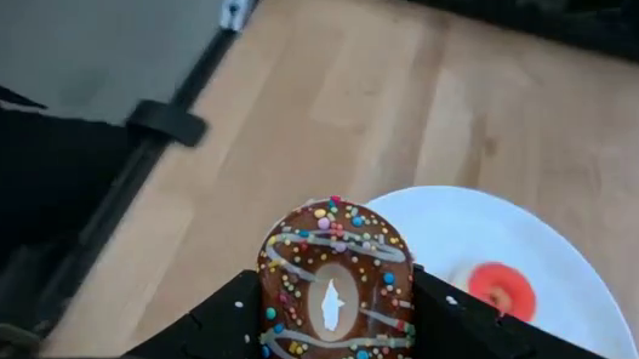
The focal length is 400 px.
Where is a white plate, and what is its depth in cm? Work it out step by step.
Position in the image: (462, 227)
Endpoints: (384, 195), (621, 313)
Size in pixels = sqrt((621 - 384)^2 + (313 - 195)^2) = 265 px
Physical size: about 16.3 cm
Depth = focal length * physical size / size in pixels = 400 * 16.3 / 265 = 24.6 cm
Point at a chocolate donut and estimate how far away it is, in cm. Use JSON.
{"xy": [335, 258], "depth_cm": 9.4}
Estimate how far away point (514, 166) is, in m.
0.315
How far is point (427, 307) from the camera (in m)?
0.084
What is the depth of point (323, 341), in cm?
8.6
